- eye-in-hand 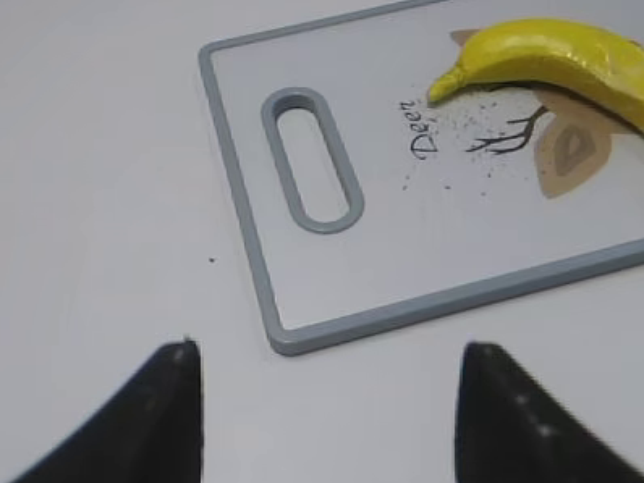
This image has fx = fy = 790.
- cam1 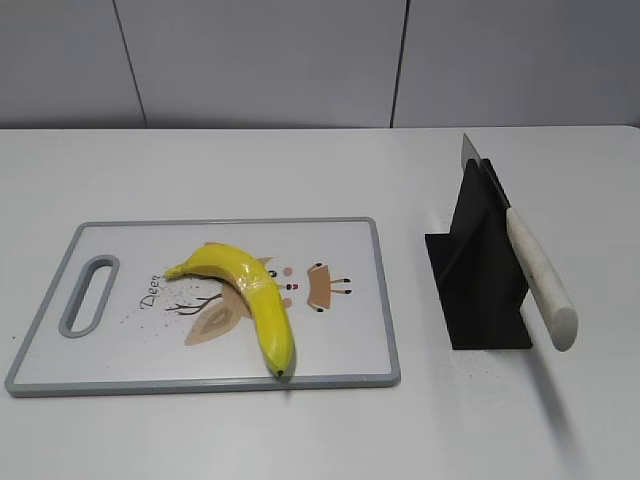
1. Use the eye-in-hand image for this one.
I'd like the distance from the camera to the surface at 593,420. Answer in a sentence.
Its depth is about 9.5 centimetres.
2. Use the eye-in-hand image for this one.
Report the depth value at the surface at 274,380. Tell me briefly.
About 37.0 centimetres.
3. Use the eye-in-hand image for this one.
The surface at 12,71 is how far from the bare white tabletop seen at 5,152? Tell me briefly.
Around 6.9 centimetres, point to point.
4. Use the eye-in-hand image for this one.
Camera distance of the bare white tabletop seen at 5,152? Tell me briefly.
Roughly 45.7 centimetres.
